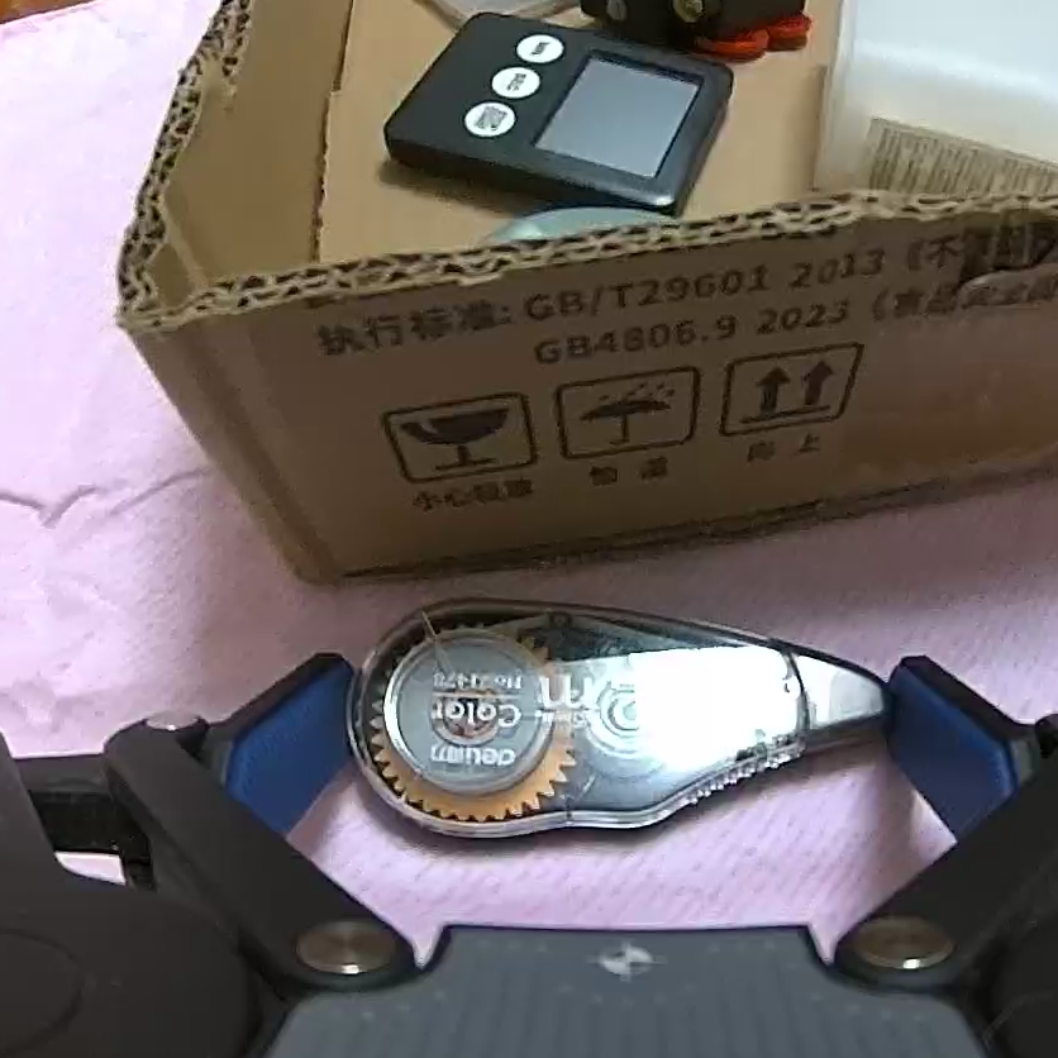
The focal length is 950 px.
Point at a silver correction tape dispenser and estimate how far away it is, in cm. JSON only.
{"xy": [491, 716], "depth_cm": 14.3}
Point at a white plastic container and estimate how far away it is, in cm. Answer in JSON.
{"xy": [976, 77], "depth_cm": 16.5}
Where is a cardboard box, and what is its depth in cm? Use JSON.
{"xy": [406, 398], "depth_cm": 12.1}
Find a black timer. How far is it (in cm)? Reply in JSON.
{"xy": [575, 118], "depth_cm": 19.7}
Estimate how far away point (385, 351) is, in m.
0.113
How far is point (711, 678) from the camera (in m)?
0.145
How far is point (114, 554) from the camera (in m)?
0.167
